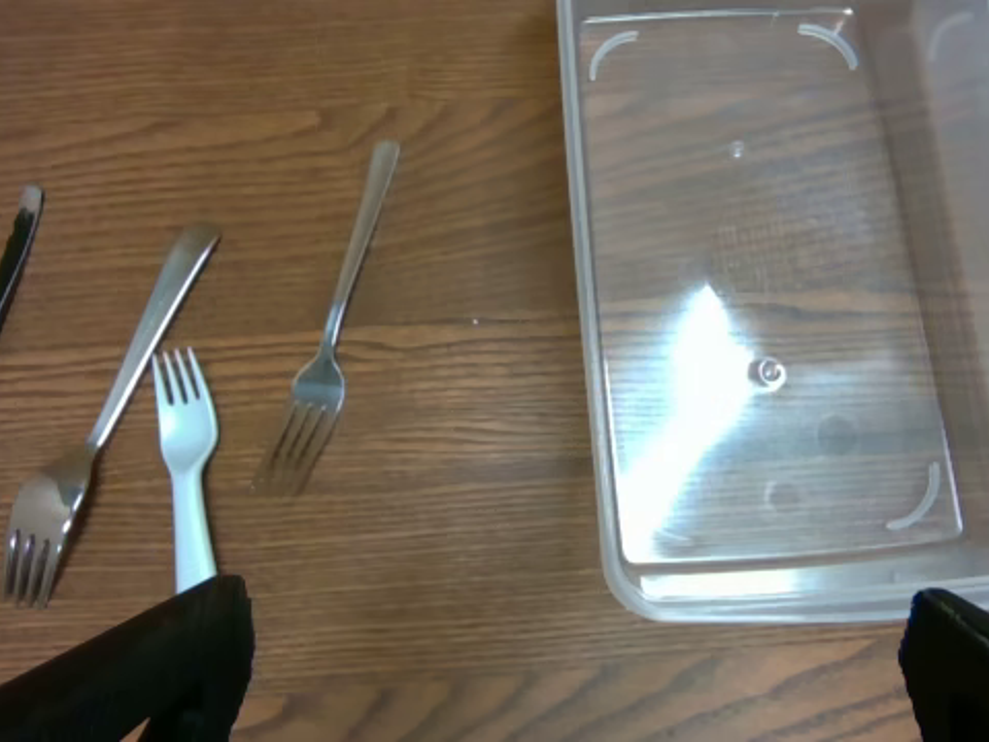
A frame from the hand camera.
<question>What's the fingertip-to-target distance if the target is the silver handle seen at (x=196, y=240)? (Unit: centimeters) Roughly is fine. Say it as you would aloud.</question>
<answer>Thirty-one centimetres.</answer>
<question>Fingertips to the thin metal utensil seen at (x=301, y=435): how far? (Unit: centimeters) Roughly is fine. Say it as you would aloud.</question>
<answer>Twenty-four centimetres.</answer>
